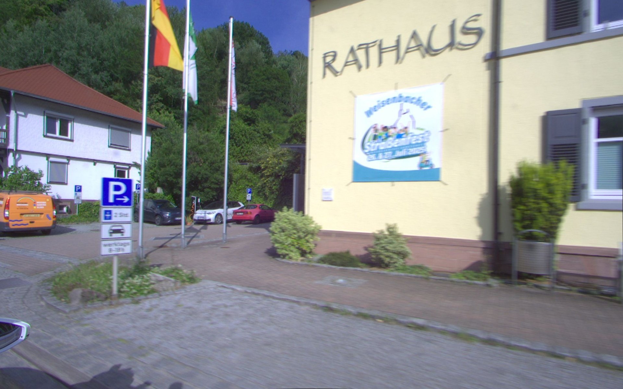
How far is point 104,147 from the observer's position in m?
23.1

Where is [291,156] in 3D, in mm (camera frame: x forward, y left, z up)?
(23998, 1550, 3214)

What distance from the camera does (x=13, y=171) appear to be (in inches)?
742

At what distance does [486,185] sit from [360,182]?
8.71 ft

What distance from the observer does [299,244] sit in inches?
302

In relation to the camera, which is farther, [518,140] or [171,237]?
[171,237]

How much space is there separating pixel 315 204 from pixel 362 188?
4.48 feet

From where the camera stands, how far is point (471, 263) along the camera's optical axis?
20.6 feet

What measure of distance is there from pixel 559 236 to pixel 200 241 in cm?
1116

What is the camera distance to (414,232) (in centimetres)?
698

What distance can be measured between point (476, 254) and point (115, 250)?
20.8 feet

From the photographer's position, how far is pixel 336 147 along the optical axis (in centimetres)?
797

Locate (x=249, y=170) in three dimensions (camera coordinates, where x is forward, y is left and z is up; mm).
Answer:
(27241, 5329, 2483)

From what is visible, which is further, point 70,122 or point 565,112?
point 70,122

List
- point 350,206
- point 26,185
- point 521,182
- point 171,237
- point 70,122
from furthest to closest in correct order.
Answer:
point 70,122
point 26,185
point 171,237
point 350,206
point 521,182

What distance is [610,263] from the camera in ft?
17.3

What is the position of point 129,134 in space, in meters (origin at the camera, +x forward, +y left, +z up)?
(24.62, 14.12, 4.91)

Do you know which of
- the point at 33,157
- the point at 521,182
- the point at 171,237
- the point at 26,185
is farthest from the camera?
the point at 33,157

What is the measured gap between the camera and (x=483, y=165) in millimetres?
6309

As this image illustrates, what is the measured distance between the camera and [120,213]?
188 inches

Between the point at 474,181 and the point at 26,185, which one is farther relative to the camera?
the point at 26,185

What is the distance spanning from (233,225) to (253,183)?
6.37 m

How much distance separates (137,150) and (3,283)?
2155 centimetres
